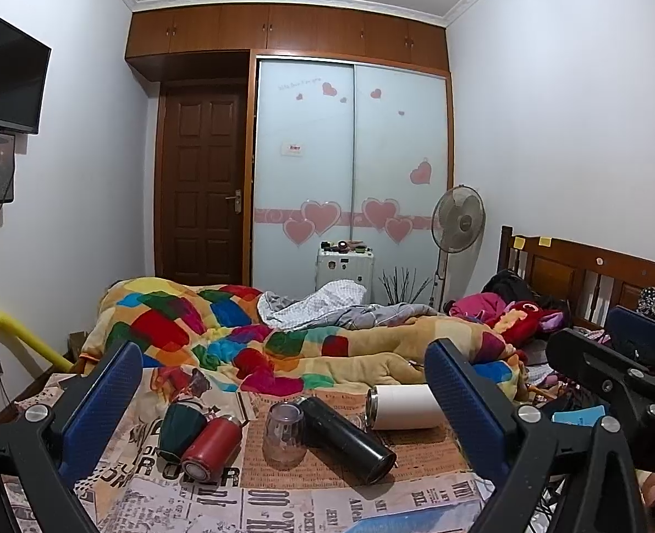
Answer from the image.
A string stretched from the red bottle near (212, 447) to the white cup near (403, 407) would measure 0.320 m.
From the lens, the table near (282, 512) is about 0.381 m away.
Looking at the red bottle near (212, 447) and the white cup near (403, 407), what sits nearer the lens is the red bottle.
